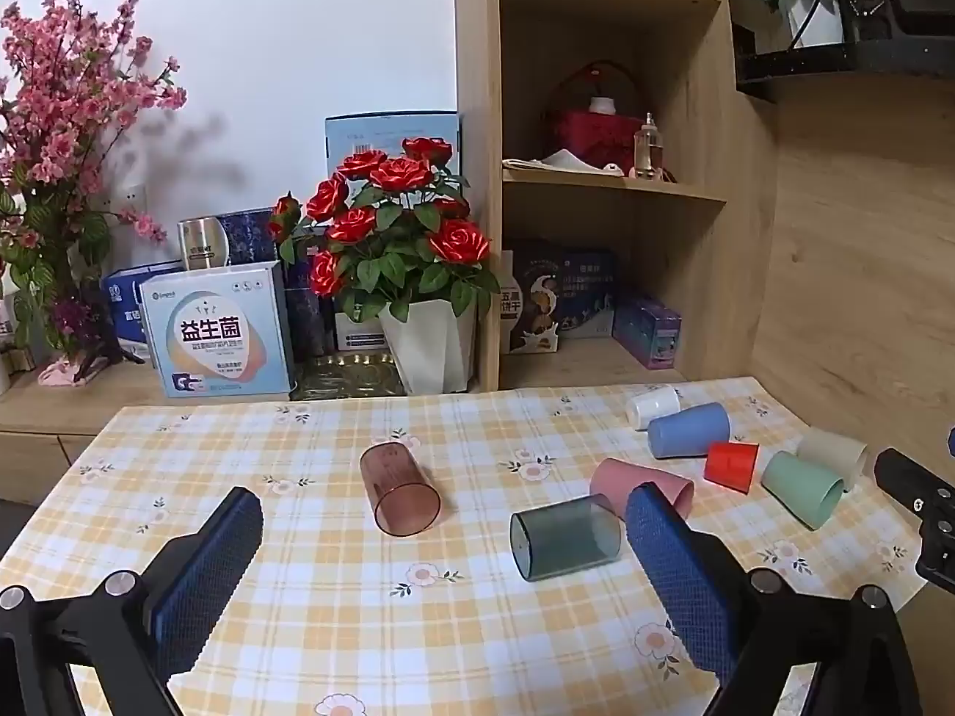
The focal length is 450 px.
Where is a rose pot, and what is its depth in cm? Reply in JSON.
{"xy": [434, 345], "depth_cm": 71.2}
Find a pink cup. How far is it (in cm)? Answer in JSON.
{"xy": [617, 478], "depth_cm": 44.5}
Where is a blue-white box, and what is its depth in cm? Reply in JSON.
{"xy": [217, 325], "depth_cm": 74.0}
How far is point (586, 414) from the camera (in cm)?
66.9
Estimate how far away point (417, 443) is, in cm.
61.2
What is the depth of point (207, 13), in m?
0.72
